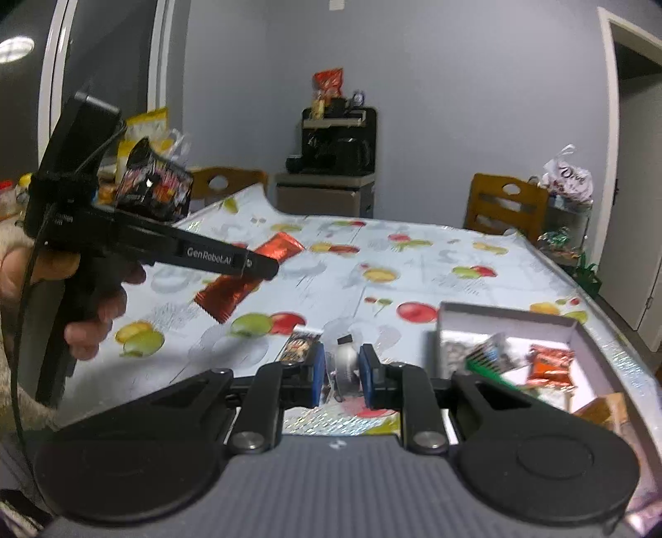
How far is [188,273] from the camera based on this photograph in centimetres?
50.7

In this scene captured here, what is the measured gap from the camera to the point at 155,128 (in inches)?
39.16

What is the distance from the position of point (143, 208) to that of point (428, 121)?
54.19 inches

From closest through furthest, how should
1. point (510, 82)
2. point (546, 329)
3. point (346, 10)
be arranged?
point (546, 329), point (510, 82), point (346, 10)

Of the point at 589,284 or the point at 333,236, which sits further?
the point at 589,284

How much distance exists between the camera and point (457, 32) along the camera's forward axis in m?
1.16

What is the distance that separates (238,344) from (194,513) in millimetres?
312

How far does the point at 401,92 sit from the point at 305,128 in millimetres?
546

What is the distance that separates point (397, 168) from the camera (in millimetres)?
1549

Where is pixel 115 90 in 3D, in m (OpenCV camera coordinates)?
(-1.120, -0.939, 1.034)

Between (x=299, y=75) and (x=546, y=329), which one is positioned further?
(x=299, y=75)

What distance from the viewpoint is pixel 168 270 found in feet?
1.66

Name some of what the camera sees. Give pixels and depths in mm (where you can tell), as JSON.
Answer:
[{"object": "dark packet", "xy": [301, 346]}, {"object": "small clear-wrapped snack", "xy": [346, 363]}, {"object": "grey box", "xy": [506, 315], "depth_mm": 327}]

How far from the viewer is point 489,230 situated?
1.42 m

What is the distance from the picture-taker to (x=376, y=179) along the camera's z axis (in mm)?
1604

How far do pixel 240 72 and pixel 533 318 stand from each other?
5.809 ft

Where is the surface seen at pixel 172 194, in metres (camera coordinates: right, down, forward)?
(-0.435, -0.214, 0.713)

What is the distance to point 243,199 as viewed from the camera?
0.81m
